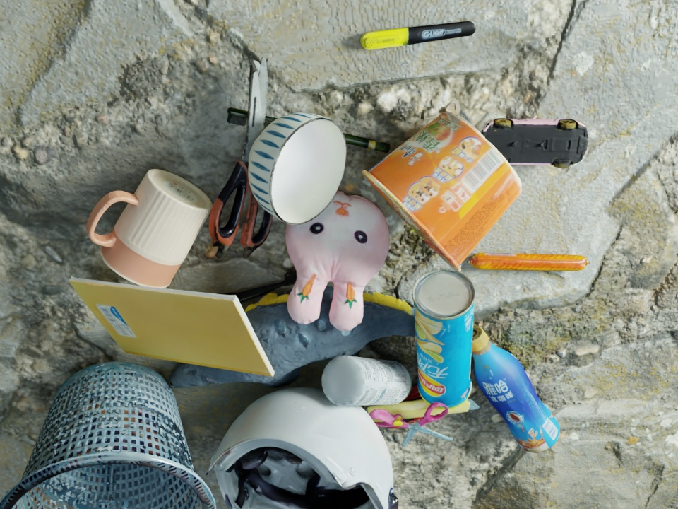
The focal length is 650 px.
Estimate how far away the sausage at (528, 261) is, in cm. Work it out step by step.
Edge pixels: (469, 261), (587, 263)
Actual size ~ 15.1 cm
Size in pixels = sqrt((587 - 469)**2 + (263 - 261)**2) = 118 px
Depth = focal length * actual size / size in pixels = 650 * 15.1 / 118 = 83.2 cm
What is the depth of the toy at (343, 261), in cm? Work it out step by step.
Edge pixels: (340, 191), (340, 331)
Actual size ~ 15.9 cm
Size in pixels = 331 - 191 = 140 px
Depth = focal length * actual size / size in pixels = 650 * 15.9 / 140 = 73.8 cm
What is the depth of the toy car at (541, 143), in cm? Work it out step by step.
Edge pixels: (481, 132), (588, 132)
Actual size ~ 12.3 cm
Size in pixels = 588 - 481 = 107 px
Depth = focal length * actual size / size in pixels = 650 * 12.3 / 107 = 74.7 cm
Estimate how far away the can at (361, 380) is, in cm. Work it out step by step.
Edge pixels: (321, 381), (411, 382)
Actual size ~ 11.2 cm
Size in pixels = sqrt((411 - 321)**2 + (382 - 381)**2) = 90 px
Depth = focal length * actual size / size in pixels = 650 * 11.2 / 90 = 80.9 cm
